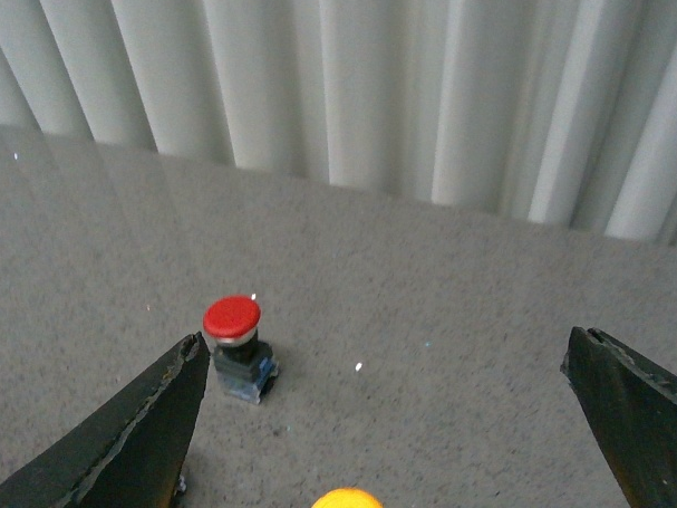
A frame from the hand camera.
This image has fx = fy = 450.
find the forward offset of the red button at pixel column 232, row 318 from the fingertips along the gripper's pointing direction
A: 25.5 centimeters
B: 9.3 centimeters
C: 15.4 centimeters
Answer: C
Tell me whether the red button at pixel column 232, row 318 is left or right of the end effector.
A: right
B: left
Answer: B
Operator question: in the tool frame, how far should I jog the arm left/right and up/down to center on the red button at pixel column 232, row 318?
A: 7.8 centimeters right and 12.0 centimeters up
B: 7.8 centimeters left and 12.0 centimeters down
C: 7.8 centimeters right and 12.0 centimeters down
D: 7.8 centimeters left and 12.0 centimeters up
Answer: B
